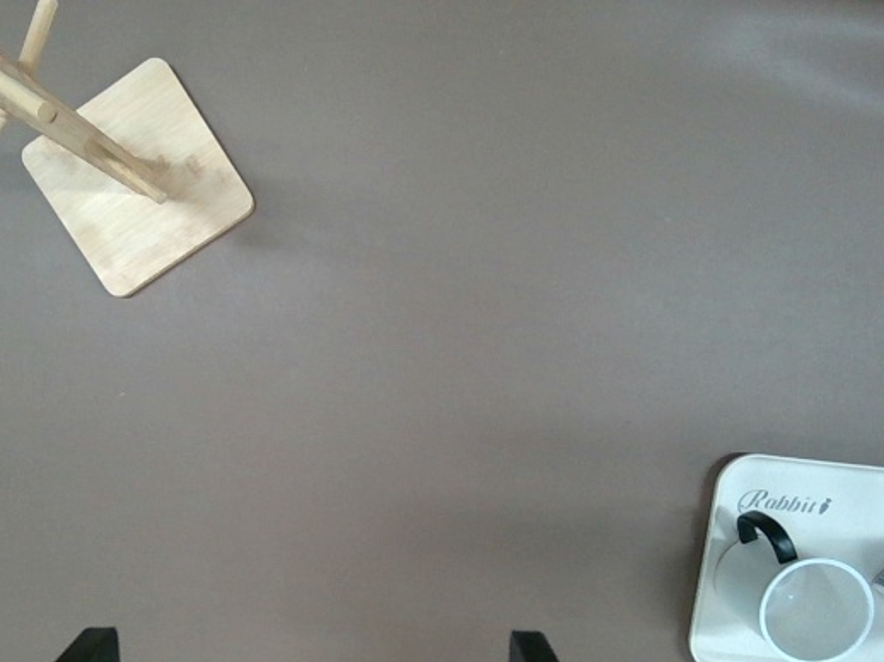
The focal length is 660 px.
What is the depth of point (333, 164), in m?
0.603
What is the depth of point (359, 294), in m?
0.616
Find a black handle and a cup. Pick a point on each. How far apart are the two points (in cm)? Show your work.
Black handle: pixel (750, 521), depth: about 59.6 cm
Cup: pixel (811, 606), depth: about 59.9 cm
Gap across the image: about 9.8 cm
Depth gap = 59.9 - 59.6 = 0.3 cm
Distance = sqrt(gap across the image^2 + depth gap^2) = sqrt(9.8^2 + 0.3^2) = 9.8 cm
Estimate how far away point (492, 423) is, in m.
0.627
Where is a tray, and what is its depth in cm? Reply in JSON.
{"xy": [837, 507], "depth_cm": 62.5}
